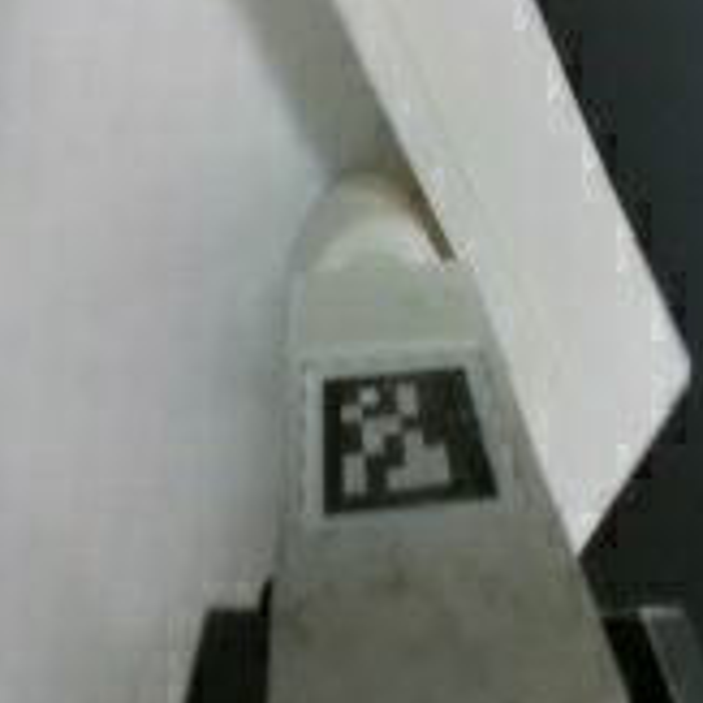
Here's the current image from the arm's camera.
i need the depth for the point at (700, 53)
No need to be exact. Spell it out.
Six inches
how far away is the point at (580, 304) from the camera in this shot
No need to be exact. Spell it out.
Five inches
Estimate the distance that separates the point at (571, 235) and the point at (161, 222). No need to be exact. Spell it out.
Three inches
